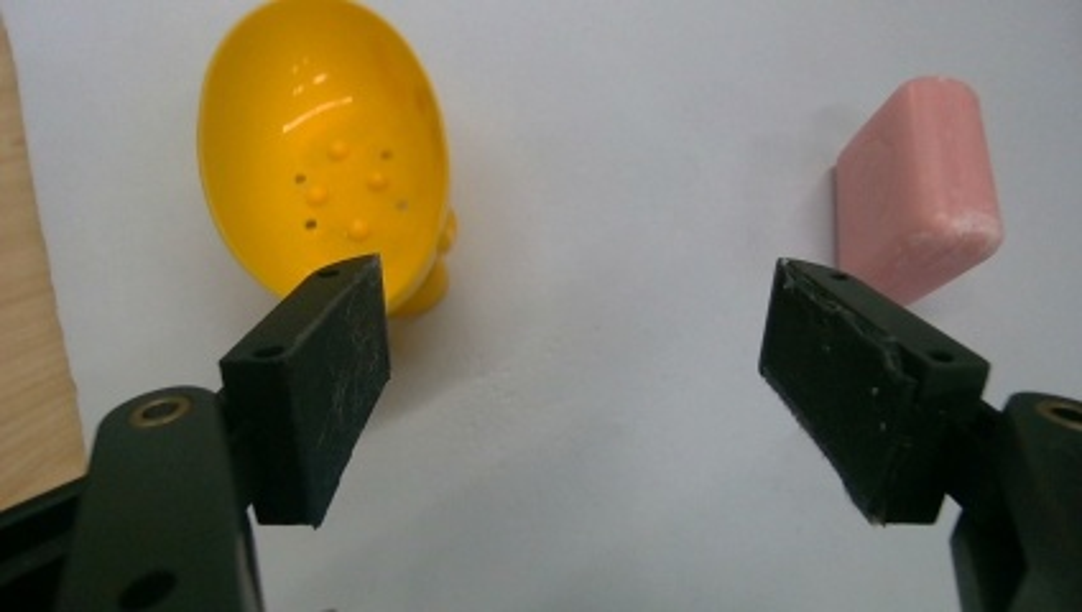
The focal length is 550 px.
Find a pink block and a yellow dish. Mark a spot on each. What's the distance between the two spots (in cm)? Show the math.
Pink block: pixel (914, 187), depth ~ 18.6 cm
Yellow dish: pixel (325, 172), depth ~ 20.1 cm
Gap across the image ~ 20.6 cm
Depth gap = 20.1 - 18.6 = 1.5 cm
Total distance = sqrt(gap across the image**2 + depth gap**2) = sqrt(20.6**2 + 1.5**2) = 20.7 cm
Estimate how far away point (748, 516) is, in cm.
18.3
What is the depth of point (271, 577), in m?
0.165
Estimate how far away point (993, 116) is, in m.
0.274
